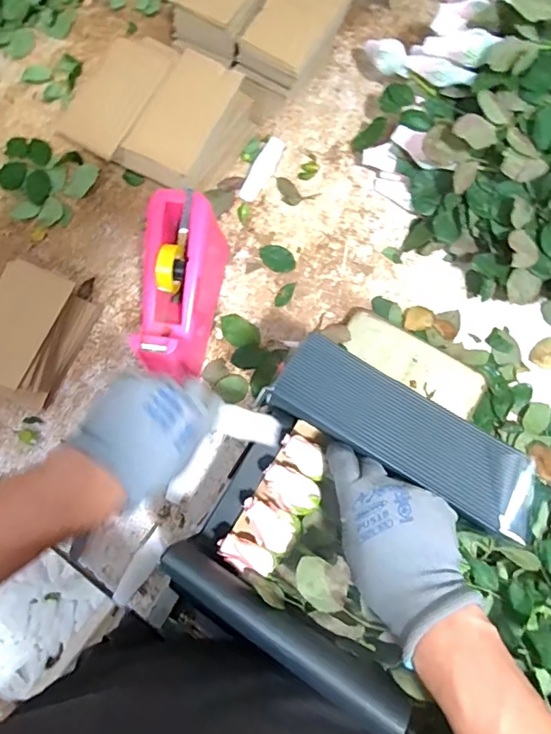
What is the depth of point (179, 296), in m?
0.518
